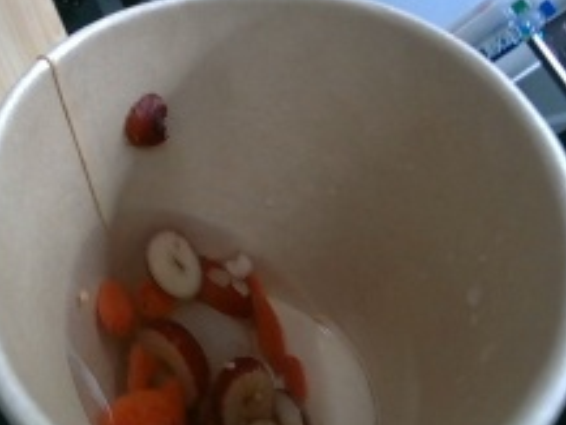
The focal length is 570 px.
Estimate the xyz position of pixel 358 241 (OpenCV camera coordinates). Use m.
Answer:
(0.016, 0.006, 0.133)

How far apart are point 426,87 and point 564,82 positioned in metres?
1.759

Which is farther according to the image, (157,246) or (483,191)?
(157,246)

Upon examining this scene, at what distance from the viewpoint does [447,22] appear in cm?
139.7

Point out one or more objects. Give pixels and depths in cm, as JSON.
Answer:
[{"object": "cup", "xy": [371, 131], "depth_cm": 11.2}]

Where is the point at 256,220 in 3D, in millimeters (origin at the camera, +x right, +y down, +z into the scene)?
(-7, 2, 145)

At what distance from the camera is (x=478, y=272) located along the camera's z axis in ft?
0.312

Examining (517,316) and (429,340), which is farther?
(429,340)

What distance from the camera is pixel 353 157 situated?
0.393 feet

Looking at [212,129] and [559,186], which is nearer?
[559,186]

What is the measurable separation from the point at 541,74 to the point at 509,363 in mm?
1994

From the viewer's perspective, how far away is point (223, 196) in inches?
5.42

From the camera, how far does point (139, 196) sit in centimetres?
12.2

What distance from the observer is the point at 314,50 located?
10.4 cm

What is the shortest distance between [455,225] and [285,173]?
0.044 m

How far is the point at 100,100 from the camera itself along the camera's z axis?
0.093m

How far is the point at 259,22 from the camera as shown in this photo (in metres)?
0.100

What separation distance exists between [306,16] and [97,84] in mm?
37
